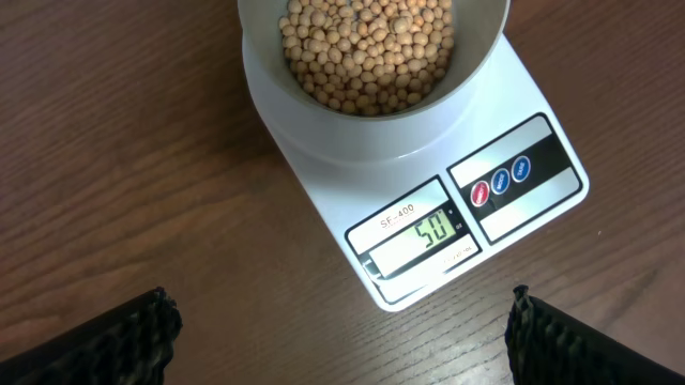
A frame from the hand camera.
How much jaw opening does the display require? 1.8 cm
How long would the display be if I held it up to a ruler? 5.1 cm
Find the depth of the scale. 21.0 cm
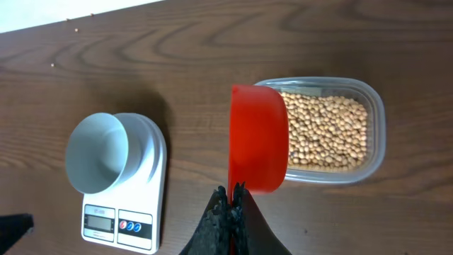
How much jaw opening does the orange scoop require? 2.9 cm
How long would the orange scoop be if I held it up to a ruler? 5.5 cm
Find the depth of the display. 38.7 cm
